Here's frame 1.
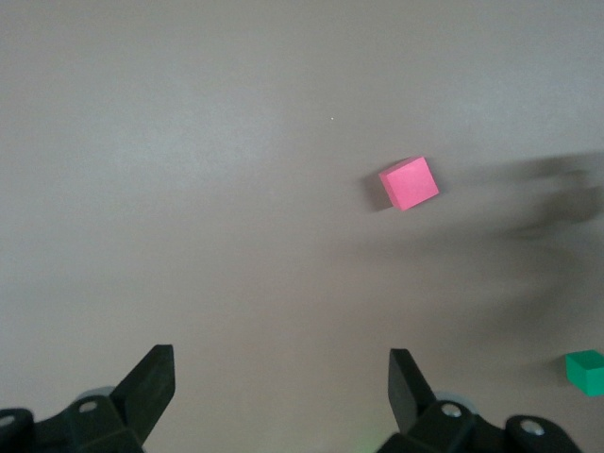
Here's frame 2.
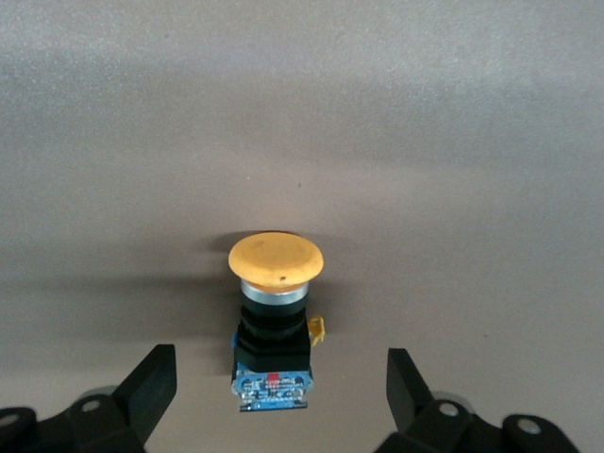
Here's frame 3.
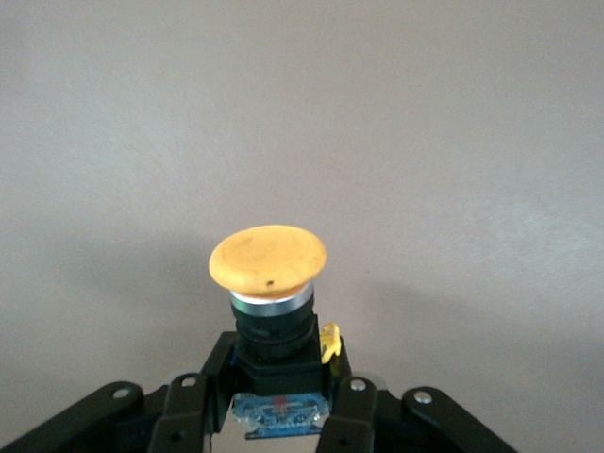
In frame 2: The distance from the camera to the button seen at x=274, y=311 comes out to 5.7 in.
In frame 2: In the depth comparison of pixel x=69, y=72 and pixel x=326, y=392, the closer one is pixel x=69, y=72.
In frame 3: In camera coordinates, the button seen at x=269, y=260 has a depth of 4.4 in.
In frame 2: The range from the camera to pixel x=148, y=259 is 6.5 in.
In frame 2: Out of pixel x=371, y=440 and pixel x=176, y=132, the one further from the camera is pixel x=371, y=440.
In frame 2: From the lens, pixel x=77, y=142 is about 5.6 in away.
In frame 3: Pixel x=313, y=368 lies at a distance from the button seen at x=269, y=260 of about 1.6 in.
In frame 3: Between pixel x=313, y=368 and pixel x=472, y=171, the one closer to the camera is pixel x=313, y=368.
